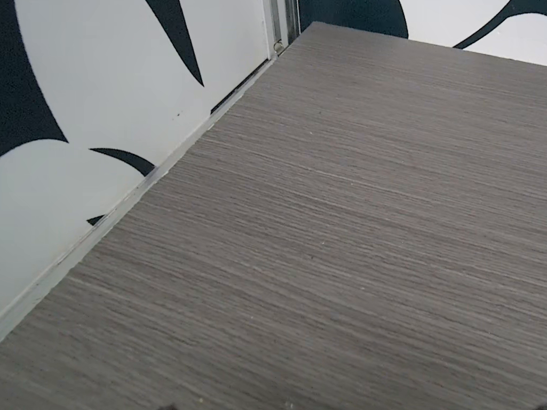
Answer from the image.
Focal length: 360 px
Q: Estimate depth: pixel <41, 64>. In millimeters, please. Leave out the unit.
A: 263
Q: Check which of pixel <82, 311> and pixel <150, 45> is farther from the camera.
A: pixel <150, 45>
Q: How far does pixel <505, 256> lie from the point of view of this shot (millimeters)? Leave out the unit.
A: 188
Q: Report the point-to-point distance between pixel <497, 24> and pixel <84, 305>. In millimeters, please. Leave out the unit.
A: 433
Q: From this vantage point, how far off is pixel <497, 24> (millimeters)? Leave out the unit.
A: 353
